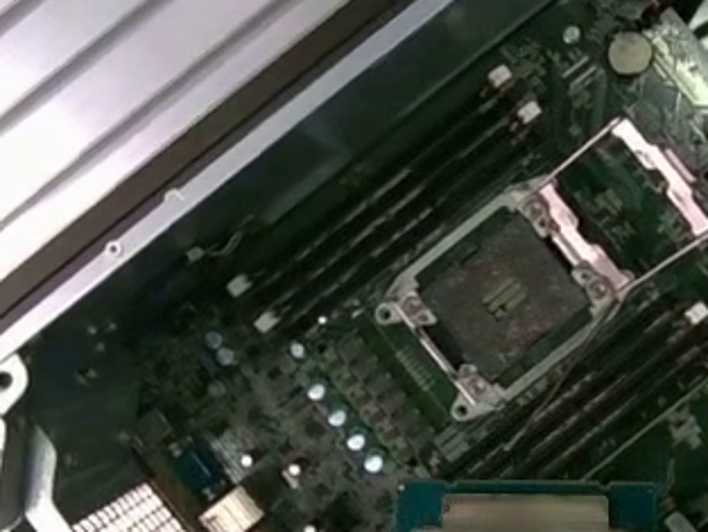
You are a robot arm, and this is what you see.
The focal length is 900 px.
Q1. Along the viewing direction, how far away is the spot at 446,474?
Options: 0.402 meters | 0.821 meters
A1. 0.402 meters

Q2. Which one is farther, camera-wise: the spot at 297,277 or the spot at 136,530?
Options: the spot at 297,277 | the spot at 136,530
A2. the spot at 297,277

Q3. depth check: the spot at 308,395 vs the spot at 68,501, which is farther
Options: the spot at 308,395 | the spot at 68,501
A3. the spot at 308,395

Q4. For the log: distance between the spot at 308,395 and the spot at 68,501?
Options: 0.195 meters | 0.127 meters
A4. 0.127 meters

